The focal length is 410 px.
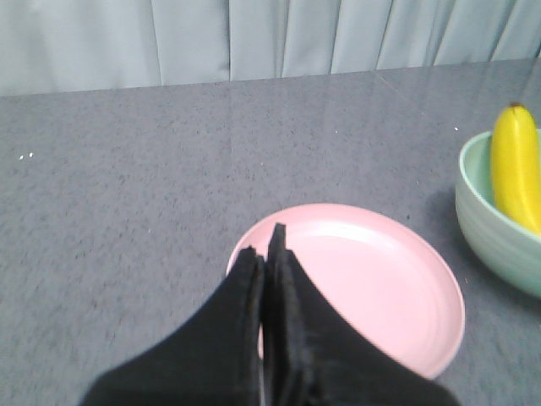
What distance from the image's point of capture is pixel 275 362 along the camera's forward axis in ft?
0.291

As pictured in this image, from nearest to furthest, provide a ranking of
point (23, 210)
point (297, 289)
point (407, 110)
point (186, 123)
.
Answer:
point (297, 289), point (23, 210), point (186, 123), point (407, 110)

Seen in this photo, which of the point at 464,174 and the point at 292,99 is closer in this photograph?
the point at 464,174

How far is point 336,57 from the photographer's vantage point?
76.7 centimetres

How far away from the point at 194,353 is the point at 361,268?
0.342m

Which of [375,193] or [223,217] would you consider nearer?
[223,217]

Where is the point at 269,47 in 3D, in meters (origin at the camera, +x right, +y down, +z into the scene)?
(-0.003, -0.234, 0.713)

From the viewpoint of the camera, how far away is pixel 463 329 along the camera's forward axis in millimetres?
316

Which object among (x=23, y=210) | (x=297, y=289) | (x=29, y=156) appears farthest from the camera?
(x=29, y=156)

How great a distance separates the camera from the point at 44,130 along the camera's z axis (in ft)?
1.880

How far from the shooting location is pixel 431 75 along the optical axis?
2.601 ft

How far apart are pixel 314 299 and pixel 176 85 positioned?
671mm

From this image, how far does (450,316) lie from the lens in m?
0.333

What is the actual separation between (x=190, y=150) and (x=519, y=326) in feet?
1.335

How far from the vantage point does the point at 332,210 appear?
1.396 feet

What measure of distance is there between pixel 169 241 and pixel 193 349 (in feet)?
1.185

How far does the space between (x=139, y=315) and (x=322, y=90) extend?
50.2 centimetres

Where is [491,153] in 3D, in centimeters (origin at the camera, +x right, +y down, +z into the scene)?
(22.0, -3.1, 41.7)

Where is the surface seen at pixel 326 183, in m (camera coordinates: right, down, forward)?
(0.068, 0.000, 0.504)

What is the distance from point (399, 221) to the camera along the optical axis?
45.4 centimetres

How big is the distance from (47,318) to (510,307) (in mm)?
394

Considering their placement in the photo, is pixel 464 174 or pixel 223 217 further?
pixel 223 217

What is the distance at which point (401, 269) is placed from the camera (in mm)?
386
